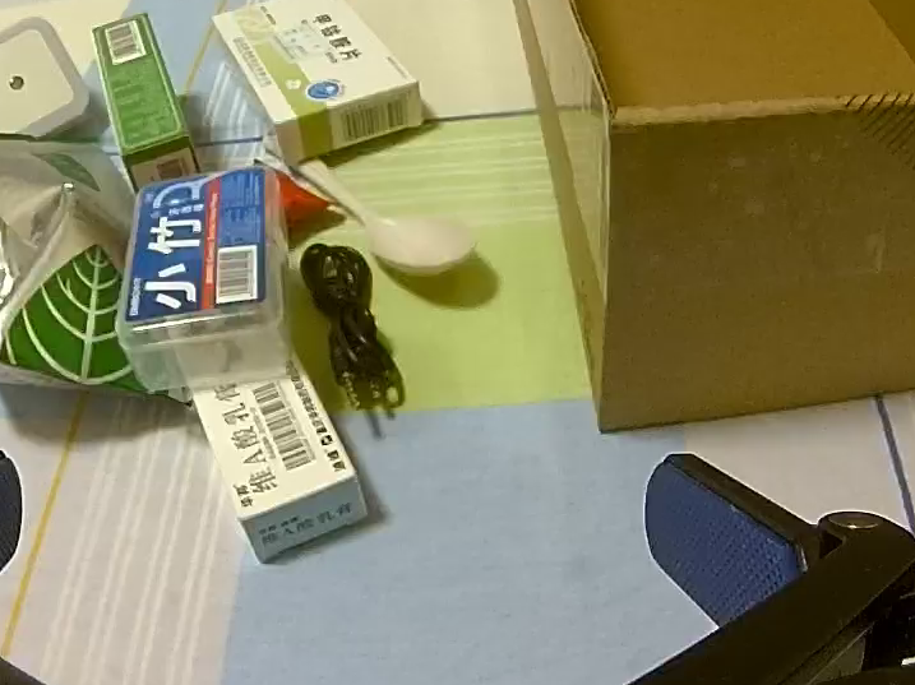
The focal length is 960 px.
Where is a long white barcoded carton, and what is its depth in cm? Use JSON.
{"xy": [292, 462], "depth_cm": 29.6}
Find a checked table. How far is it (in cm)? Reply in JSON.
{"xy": [107, 574], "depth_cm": 30.4}
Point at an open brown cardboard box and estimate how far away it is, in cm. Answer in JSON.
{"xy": [848, 191], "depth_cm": 23.9}
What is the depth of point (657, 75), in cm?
45.8
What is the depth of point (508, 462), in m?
0.315
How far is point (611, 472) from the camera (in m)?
0.304
